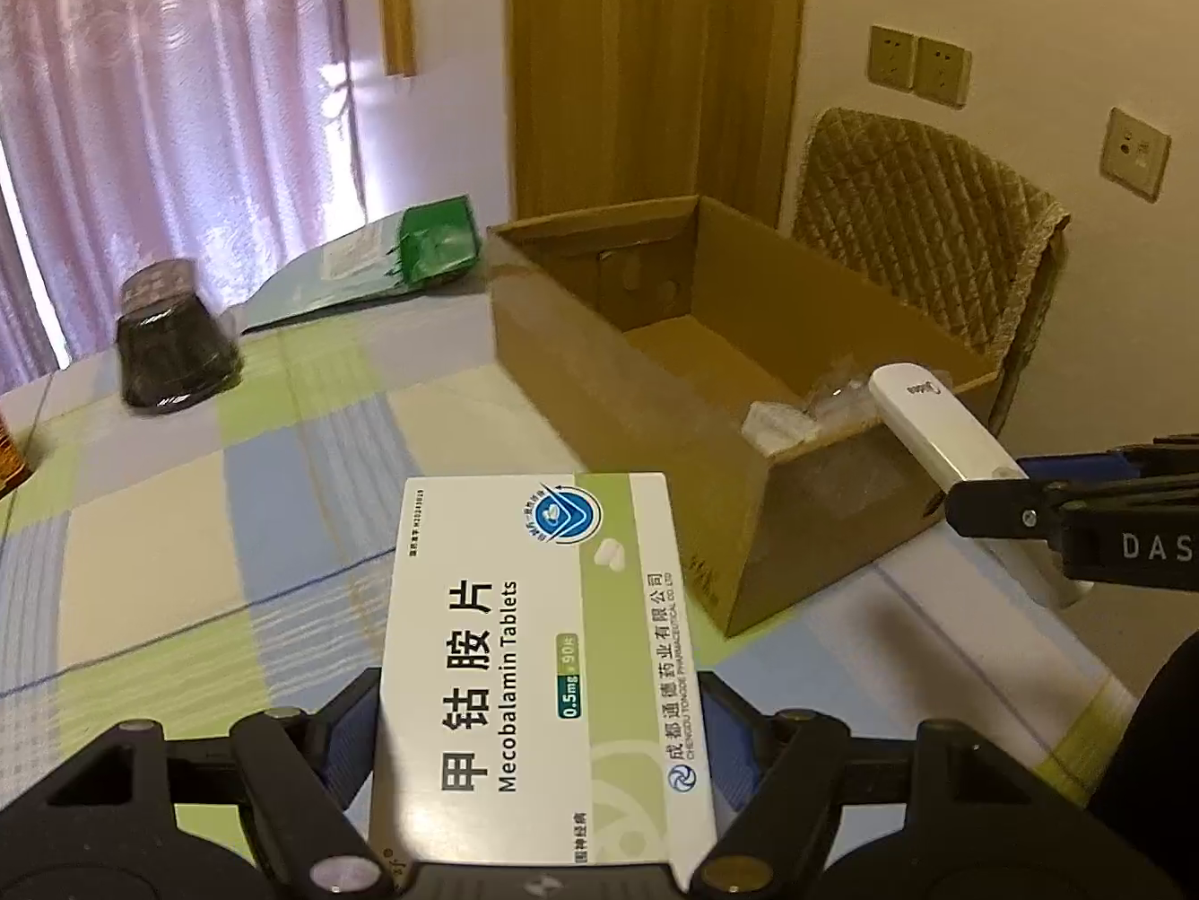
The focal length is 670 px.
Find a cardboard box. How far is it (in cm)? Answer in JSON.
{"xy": [621, 395], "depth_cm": 38.1}
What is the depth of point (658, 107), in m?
0.78
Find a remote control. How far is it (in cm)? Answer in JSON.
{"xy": [943, 446], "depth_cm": 20.4}
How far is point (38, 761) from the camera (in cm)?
29.6
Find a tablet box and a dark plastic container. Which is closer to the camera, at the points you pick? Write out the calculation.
Tablet box: at (535, 665), depth ≈ 14.0 cm
Dark plastic container: at (174, 342), depth ≈ 51.9 cm
Compare the depths: 14.0 < 51.9
Closer: tablet box
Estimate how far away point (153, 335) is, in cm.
50.7
